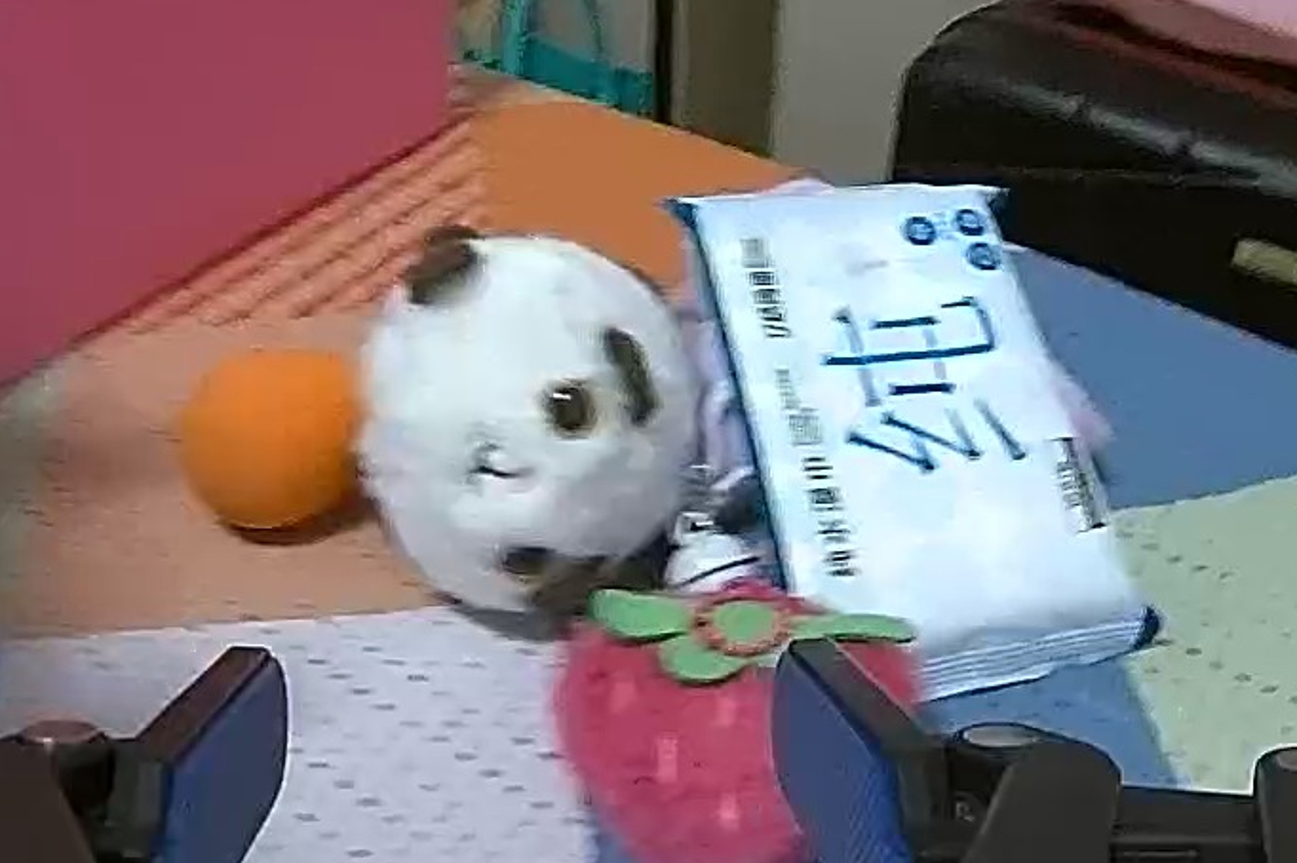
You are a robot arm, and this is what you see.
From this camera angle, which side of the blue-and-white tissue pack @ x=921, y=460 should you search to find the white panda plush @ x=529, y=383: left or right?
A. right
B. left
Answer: B
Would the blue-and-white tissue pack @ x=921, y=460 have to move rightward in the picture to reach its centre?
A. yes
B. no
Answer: B
